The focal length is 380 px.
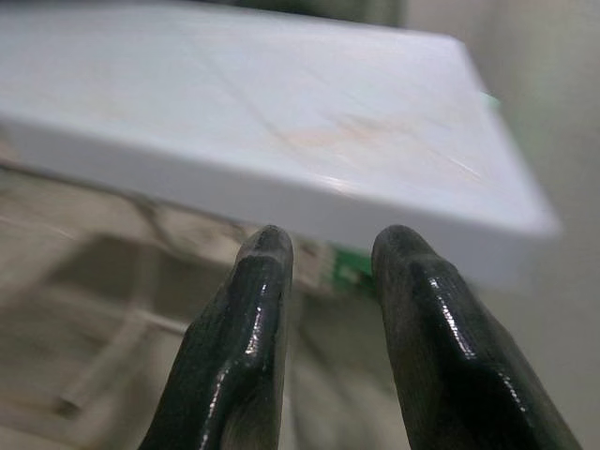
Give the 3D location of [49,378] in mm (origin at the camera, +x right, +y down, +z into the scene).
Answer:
(-608, 386, 895)

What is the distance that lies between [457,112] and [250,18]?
2.321ft

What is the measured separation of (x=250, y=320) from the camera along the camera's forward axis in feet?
0.201

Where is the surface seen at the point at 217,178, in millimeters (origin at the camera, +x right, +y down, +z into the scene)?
(-52, -25, 233)

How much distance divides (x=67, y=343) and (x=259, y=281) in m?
1.140

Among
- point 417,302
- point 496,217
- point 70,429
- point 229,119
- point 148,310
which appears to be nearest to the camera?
point 417,302

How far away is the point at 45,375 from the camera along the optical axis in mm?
900

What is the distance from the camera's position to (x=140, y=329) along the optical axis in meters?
1.028

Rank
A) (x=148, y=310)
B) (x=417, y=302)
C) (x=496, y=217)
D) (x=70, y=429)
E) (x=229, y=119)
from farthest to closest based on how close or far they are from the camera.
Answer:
(x=148, y=310), (x=70, y=429), (x=229, y=119), (x=496, y=217), (x=417, y=302)

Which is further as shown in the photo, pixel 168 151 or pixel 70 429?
pixel 70 429

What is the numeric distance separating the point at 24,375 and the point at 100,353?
16.8 centimetres

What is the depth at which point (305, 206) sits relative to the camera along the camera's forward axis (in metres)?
0.227

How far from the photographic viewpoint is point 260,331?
0.060m

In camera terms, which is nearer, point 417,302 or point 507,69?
point 417,302

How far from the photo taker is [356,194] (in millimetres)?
221

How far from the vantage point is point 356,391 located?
939mm

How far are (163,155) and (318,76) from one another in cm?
23.6

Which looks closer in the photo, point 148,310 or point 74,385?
point 74,385

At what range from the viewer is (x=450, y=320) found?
0.202ft

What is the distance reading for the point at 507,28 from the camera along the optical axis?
87.0cm

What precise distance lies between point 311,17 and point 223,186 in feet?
2.442

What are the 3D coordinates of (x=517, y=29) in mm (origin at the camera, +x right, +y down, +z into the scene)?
(493, -430, 856)

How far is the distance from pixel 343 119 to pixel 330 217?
11.9 centimetres
